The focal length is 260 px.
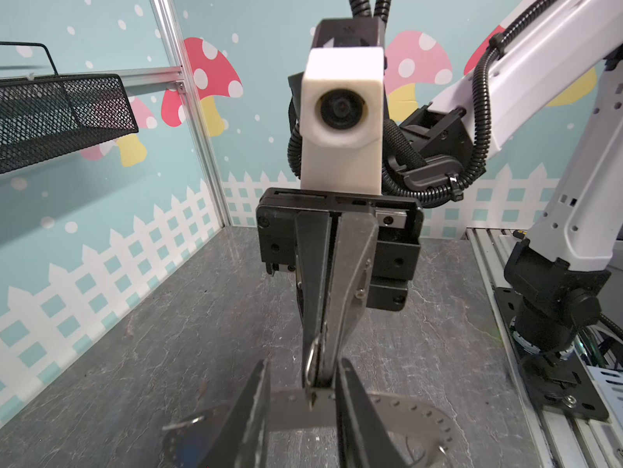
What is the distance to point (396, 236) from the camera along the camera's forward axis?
6.54 inches

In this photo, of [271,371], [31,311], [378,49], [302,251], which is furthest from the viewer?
[31,311]

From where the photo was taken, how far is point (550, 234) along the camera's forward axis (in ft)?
1.035

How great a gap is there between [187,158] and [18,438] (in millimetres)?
615

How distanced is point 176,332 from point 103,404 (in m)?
0.137

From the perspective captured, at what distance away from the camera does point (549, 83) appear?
0.702 feet

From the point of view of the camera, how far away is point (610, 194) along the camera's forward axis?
0.877 ft

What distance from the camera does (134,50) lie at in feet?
1.870

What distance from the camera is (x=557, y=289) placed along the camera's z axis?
316 mm

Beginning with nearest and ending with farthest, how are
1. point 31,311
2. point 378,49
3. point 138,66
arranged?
point 378,49 → point 31,311 → point 138,66

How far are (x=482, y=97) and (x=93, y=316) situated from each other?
2.381 feet

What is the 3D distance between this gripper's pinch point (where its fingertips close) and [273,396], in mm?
18

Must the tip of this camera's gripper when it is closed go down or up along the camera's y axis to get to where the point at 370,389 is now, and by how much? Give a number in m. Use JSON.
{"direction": "down", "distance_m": 0.154}

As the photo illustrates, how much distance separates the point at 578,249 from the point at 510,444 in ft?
0.711

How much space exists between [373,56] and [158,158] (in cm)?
70.7

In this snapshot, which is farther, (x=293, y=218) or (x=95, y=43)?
(x=95, y=43)

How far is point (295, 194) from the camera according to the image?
0.166 meters

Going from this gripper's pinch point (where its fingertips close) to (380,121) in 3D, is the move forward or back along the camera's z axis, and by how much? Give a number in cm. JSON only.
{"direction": "forward", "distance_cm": 2.0}

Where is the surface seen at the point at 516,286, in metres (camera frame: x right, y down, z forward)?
(0.271, 0.065, 0.360)

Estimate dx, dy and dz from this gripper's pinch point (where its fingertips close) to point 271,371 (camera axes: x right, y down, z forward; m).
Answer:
(-0.058, 0.153, 0.317)

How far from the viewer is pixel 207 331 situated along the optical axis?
49.4 centimetres

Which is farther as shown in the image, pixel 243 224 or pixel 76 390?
pixel 243 224

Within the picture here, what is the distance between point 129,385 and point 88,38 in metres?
0.612

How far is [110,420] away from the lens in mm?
376

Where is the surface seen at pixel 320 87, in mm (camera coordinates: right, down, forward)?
(3, -56, 104)

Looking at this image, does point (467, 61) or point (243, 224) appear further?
point (243, 224)

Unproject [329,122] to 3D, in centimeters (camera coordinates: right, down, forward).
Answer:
(0.8, -4.8, 11.8)
